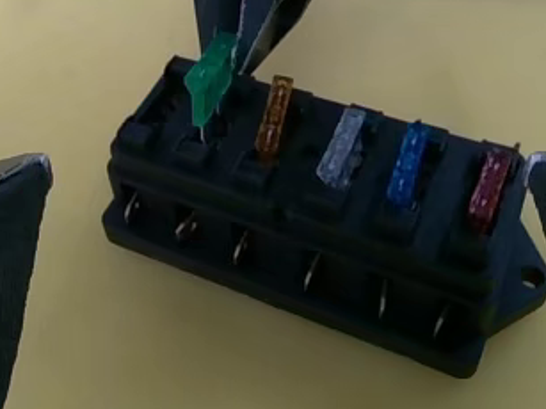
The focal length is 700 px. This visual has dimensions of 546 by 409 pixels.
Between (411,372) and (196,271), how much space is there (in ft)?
0.181

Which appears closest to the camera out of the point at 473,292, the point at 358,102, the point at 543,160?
the point at 543,160

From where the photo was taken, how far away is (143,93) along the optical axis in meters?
0.212

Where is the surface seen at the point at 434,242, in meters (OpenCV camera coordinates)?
(0.034, 0.007, 0.151)

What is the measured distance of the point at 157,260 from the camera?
0.181 meters

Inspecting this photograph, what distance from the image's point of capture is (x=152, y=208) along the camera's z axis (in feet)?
0.586

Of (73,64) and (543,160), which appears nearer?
(543,160)

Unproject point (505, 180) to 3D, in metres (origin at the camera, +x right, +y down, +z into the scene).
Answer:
(0.049, -0.006, 0.153)

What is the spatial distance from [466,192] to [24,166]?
9.9cm

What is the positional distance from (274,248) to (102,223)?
47 millimetres

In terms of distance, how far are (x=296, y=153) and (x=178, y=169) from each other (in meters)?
0.028

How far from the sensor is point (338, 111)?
0.557 feet

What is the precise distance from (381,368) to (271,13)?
0.083 meters

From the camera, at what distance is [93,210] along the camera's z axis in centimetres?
19.0

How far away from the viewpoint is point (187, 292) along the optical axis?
17.6cm

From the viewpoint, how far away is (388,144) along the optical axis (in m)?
0.164

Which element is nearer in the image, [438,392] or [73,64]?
[438,392]

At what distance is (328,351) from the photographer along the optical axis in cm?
16.6

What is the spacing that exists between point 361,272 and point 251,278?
27mm

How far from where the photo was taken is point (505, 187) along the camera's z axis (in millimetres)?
154

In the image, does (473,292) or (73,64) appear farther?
(73,64)

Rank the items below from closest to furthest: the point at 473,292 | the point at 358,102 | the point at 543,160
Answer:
the point at 543,160
the point at 473,292
the point at 358,102

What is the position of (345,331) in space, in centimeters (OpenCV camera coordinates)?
(1.6, 2.9, 16.7)
